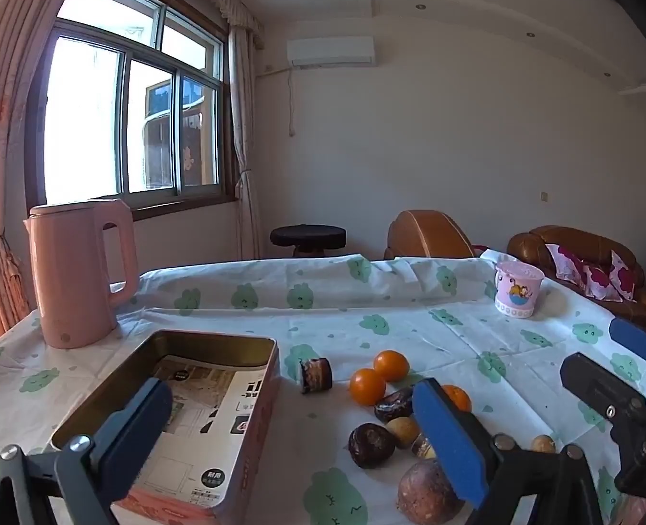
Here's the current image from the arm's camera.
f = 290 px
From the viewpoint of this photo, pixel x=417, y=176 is 245cm away.
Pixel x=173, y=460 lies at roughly 17cm from the camera.
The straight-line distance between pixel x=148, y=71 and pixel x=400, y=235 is 194cm.
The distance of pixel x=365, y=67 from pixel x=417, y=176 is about 113cm.
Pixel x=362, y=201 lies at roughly 258cm from the camera.
